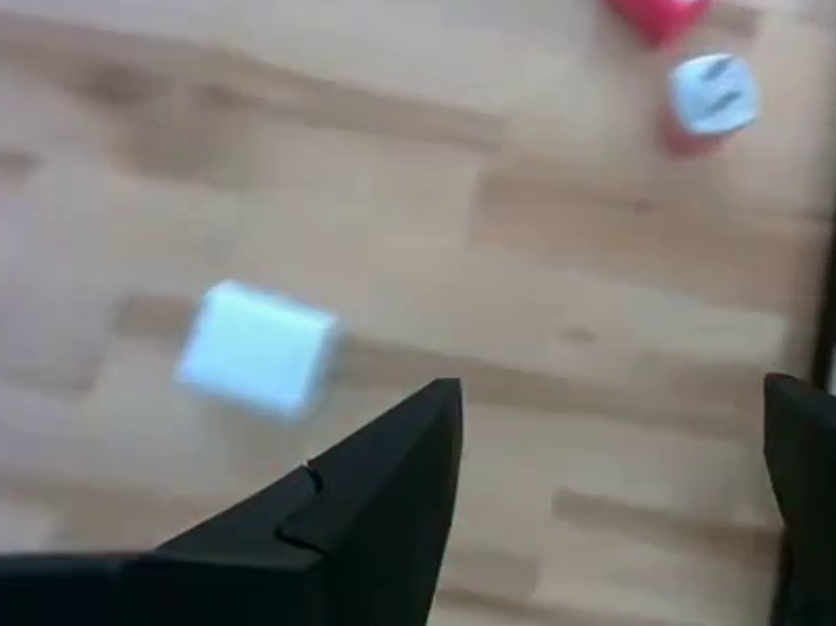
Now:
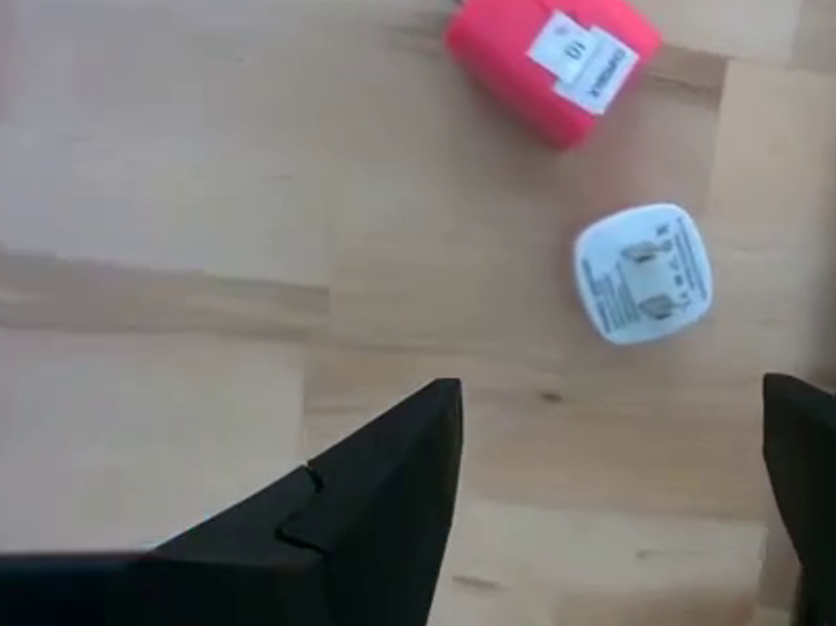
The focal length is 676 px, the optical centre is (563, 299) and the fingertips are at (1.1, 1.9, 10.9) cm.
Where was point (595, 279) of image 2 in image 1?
[684, 90]
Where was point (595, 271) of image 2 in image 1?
[684, 86]
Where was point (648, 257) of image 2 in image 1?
[718, 77]
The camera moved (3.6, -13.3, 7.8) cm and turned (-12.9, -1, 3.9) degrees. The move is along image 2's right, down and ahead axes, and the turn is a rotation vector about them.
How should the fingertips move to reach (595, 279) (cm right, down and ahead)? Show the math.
Match in image 1: (684, 90)
Lens distortion: small
With the camera's turn undone = (684, 90) rotated by (12.9, 1, -3.9) degrees = (688, -103)
Disparity in y = -103 - 279 = -382 px
Pixels from centre = -103 - 299 = -402 px
Depth = (focal length * move down - pixels from centre * move ahead) / disparity = (676 * (-13.3) - (-402) * 7.8) / (-382) = (-8990.8 - (-3135.6)) / (-382) = -5855.2 / (-382) = 15.3 cm
Right of the camera = (x - centre x) * depth / focal length = (595 - 563) * 15.3 / 676 = 0.7 cm
Down from the camera = (y - centre y) * depth / focal length = (279 - 299) * 15.3 / 676 = -0.5 cm
From the fingertips = (right, down, depth) - fingertips = (0.7, -0.5, 15.3) - (1.1, 1.9, 10.9) = (-0.4, -2.4, 4.4) cm
Is that point where the fingertips would close? no
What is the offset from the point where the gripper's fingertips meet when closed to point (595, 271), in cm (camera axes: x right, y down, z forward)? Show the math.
Match in image 1: (684, 86)
Lens distortion: small
With the camera's turn undone = (684, 86) rotated by (12.9, 1, -3.9) degrees = (688, -108)
Disparity in y = -108 - 271 = -379 px
Pixels from centre = -108 - 299 = -407 px
Depth = (focal length * move down - pixels from centre * move ahead) / disparity = (676 * (-13.3) - (-407) * 7.8) / (-379) = (-8990.8 - (-3174.6)) / (-379) = -5816.2 / (-379) = 15.3 cm
Right of the camera = (x - centre x) * depth / focal length = (595 - 563) * 15.3 / 676 = 0.7 cm
Down from the camera = (y - centre y) * depth / focal length = (271 - 299) * 15.3 / 676 = -0.6 cm
From the fingertips = (right, down, depth) - fingertips = (0.7, -0.6, 15.3) - (1.1, 1.9, 10.9) = (-0.4, -2.5, 4.4) cm
Is that point where the fingertips would close? no
